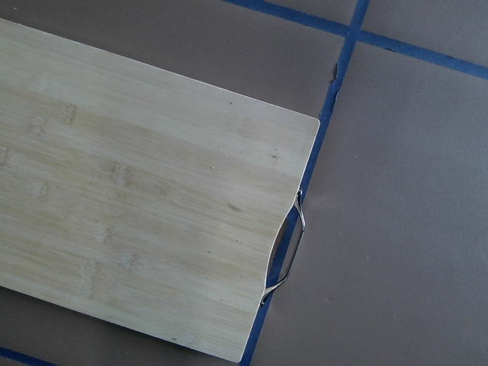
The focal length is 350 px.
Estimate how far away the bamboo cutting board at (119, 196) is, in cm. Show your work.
True size: about 24.0 cm
Endpoints: (82, 312), (160, 69)
Size in pixels = sqrt((160 - 82)^2 + (312 - 69)^2) = 255 px
Distance = focal length * true size / size in pixels = 350 * 24.0 / 255 = 32.9 cm
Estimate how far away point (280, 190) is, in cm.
32.3
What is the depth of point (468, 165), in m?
0.326
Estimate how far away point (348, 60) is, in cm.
32.3
